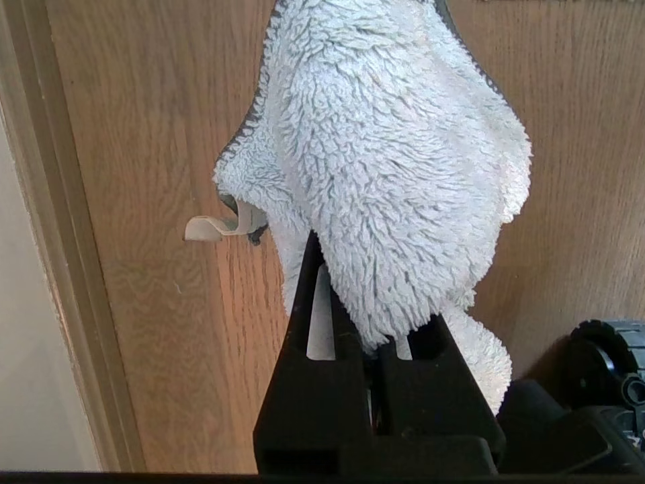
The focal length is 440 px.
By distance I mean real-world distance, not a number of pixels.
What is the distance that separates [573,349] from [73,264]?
0.563m

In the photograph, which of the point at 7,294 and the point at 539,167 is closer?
the point at 7,294

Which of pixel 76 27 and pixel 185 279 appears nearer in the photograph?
pixel 76 27

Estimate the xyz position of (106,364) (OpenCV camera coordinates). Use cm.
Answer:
(-26.0, 14.7, 51.7)

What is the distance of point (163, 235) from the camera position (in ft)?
1.600

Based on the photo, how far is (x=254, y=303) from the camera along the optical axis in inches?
20.77

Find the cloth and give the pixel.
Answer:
[383,169]

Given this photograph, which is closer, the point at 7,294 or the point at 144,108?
the point at 7,294

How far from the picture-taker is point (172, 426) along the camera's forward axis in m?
0.603

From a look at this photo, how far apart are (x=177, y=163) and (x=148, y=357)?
0.849 ft

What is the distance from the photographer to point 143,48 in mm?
411

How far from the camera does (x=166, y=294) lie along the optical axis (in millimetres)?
518

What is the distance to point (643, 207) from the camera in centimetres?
48.4

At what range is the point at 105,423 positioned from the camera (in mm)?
526

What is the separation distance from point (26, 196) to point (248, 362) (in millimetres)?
313

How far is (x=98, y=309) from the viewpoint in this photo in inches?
19.49

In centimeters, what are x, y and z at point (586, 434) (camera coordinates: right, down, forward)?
(21.1, 15.4, 34.9)

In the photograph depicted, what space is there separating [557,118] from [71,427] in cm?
61.3
